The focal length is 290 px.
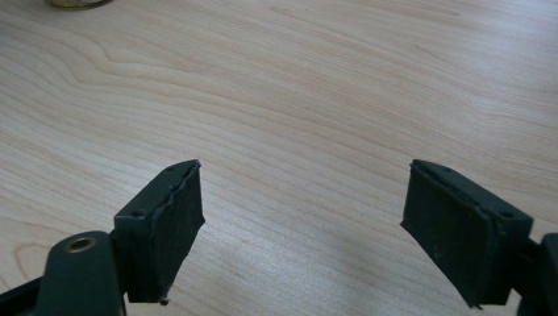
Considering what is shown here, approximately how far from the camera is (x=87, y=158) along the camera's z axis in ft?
0.50

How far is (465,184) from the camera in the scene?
0.08m

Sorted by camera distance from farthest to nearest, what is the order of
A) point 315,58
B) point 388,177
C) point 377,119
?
point 315,58 > point 377,119 > point 388,177

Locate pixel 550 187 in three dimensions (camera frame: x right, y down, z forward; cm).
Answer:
(13.9, 1.5, 14.6)

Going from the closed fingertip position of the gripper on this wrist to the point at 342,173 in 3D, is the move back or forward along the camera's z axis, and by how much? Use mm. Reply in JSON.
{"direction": "forward", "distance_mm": 37}

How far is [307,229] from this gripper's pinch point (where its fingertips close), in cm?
3.5

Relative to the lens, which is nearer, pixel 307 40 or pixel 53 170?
pixel 53 170

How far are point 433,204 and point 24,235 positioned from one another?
171mm

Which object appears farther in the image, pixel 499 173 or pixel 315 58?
pixel 315 58

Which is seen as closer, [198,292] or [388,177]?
[198,292]

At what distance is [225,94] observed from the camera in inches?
7.07

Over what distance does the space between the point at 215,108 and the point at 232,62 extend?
43 millimetres

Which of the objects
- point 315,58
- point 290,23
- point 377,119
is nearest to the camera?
point 377,119

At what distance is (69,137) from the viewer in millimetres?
161

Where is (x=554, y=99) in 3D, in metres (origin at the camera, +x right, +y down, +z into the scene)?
(0.174, -0.037, 0.179)

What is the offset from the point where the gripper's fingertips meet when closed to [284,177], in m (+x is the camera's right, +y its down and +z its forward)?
(-0.005, 0.003, 0.036)

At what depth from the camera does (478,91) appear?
0.598 ft

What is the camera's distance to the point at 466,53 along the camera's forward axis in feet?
0.67

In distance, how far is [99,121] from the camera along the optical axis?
167 mm

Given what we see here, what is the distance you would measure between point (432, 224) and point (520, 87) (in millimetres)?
163

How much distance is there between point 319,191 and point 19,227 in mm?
143

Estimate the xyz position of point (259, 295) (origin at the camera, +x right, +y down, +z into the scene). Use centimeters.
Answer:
(-0.8, 5.7, 11.8)

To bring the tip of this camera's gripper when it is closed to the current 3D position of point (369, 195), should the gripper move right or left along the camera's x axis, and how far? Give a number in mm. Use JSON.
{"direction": "right", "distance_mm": 37}

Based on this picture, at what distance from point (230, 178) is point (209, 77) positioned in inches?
3.07

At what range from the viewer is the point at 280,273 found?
0.12 m

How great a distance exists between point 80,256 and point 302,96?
0.476 feet

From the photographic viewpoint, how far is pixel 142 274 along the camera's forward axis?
0.213ft
